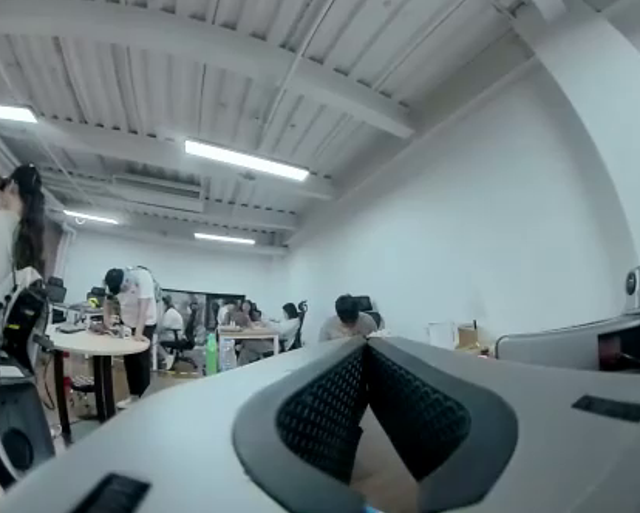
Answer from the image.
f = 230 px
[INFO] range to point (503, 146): 1.33 meters
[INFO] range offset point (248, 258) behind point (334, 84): 3.87 meters
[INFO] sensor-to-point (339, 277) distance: 3.55 meters
